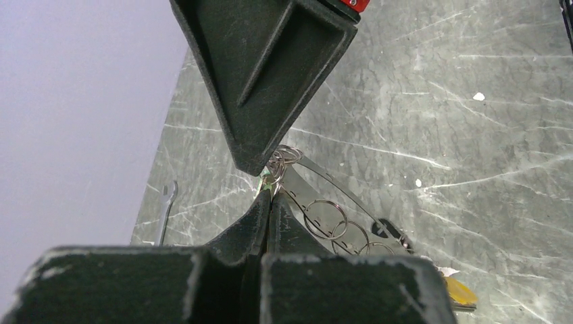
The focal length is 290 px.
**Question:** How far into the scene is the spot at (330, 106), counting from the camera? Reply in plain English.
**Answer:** The camera sees the spot at (330, 106) at a depth of 40.9 centimetres.

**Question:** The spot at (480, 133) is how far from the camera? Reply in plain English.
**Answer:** The distance between the lens and the spot at (480, 133) is 28.2 centimetres.

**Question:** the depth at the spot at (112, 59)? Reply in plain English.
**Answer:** The depth at the spot at (112, 59) is 62.8 centimetres.

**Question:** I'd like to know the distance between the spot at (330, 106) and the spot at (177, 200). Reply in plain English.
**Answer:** The direct distance between the spot at (330, 106) and the spot at (177, 200) works out to 34.1 centimetres.

